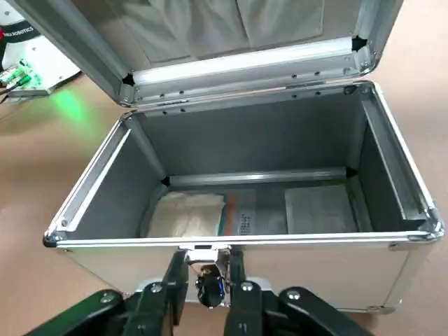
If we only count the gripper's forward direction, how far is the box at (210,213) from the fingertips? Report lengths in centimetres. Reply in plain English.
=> Roughly 15.5 centimetres ahead of the tips.
